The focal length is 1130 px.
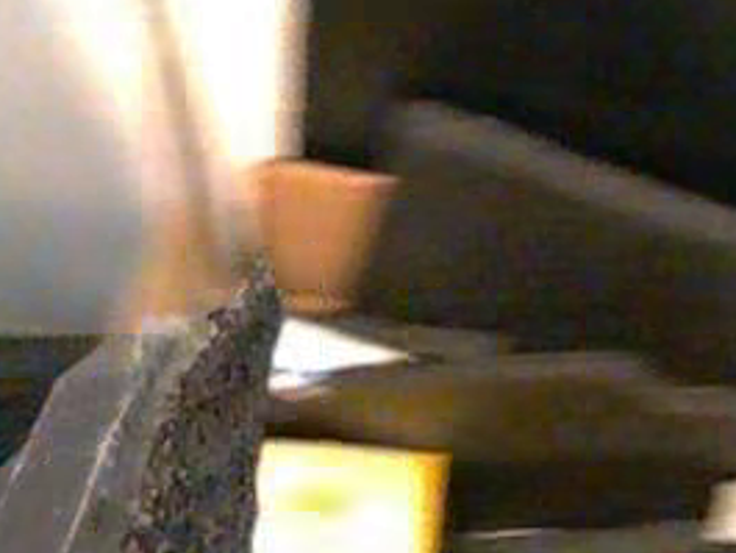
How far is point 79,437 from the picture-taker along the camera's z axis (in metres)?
0.078

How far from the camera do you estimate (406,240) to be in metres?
0.533

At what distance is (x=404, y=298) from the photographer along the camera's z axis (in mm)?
556

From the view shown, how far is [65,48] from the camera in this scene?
0.690m

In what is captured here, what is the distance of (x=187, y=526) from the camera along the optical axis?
3.30 inches

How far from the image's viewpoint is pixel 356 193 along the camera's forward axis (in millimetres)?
540

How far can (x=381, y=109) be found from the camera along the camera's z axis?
51.3 centimetres

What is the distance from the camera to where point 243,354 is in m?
0.101

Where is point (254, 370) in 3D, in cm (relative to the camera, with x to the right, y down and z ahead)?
(-1.1, 0.9, 10.6)

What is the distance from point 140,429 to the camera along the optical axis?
0.078 m
